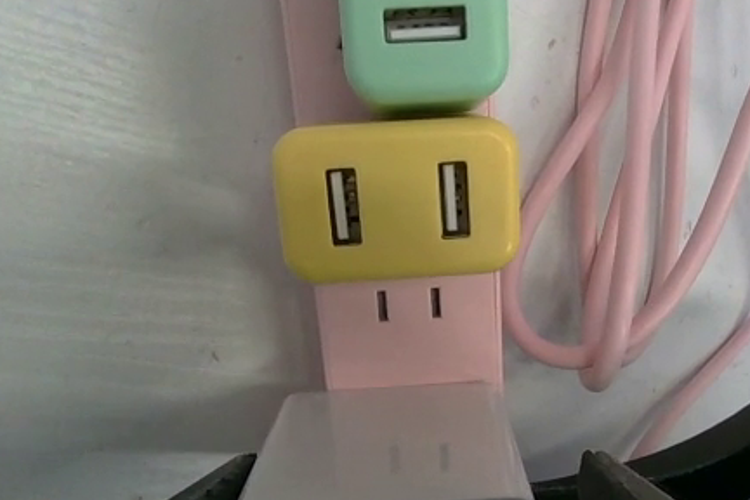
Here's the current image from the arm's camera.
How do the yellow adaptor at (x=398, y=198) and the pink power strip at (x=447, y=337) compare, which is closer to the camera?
yellow adaptor
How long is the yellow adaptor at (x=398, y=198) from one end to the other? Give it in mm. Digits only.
45
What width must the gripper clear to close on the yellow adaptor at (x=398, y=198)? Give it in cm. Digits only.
3
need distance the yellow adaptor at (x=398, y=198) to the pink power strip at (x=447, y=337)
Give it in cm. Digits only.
4
